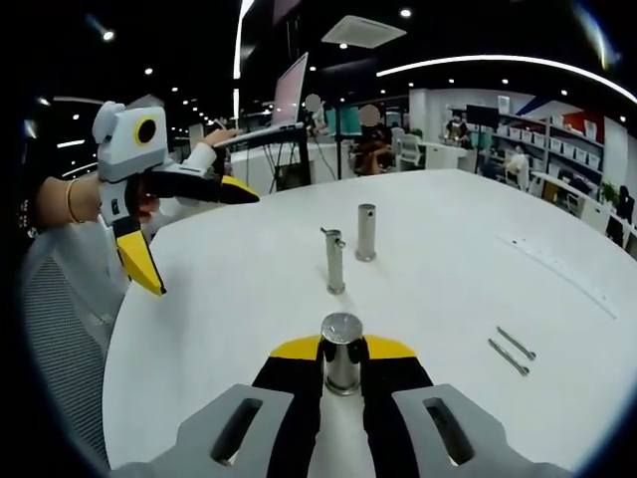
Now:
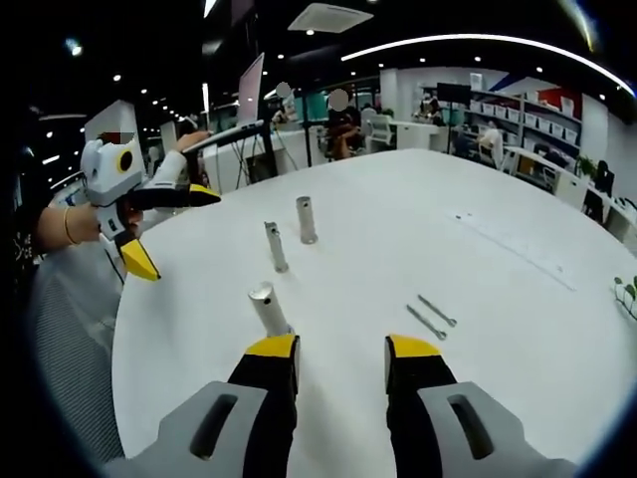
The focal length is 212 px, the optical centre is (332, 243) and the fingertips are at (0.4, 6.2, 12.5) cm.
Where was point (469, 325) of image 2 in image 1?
[546, 358]
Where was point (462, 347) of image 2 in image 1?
[541, 382]
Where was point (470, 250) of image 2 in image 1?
[532, 277]
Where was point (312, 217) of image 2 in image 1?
[373, 229]
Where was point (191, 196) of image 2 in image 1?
[222, 189]
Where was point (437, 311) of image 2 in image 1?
[517, 344]
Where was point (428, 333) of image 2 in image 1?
[511, 369]
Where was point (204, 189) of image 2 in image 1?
[239, 183]
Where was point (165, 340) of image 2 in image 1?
[173, 351]
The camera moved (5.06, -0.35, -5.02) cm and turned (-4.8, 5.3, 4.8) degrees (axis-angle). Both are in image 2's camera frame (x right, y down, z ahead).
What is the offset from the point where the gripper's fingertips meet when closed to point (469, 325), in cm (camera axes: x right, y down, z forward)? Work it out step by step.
In image 1: (546, 358)
Lens distortion: too large to triangulate
Depth ≈ 16.5 cm
Right of the camera ≈ 13.5 cm
Down from the camera ≈ 8.1 cm
From the fingertips = (right, down, depth) - fingertips = (13.5, 8.1, 16.5) - (0.4, 6.2, 12.5) = (13.1, 1.9, 4.0) cm
Would the fingertips close on that exact spot? no
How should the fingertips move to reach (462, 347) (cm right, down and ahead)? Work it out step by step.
In image 1: (541, 382)
Lens distortion: too large to triangulate
Depth ≈ 14.9 cm
Right of the camera ≈ 11.9 cm
Down from the camera ≈ 9.5 cm
From the fingertips = (right, down, depth) - fingertips = (11.9, 9.5, 14.9) - (0.4, 6.2, 12.5) = (11.5, 3.3, 2.4) cm
Would the fingertips close on that exact spot? no
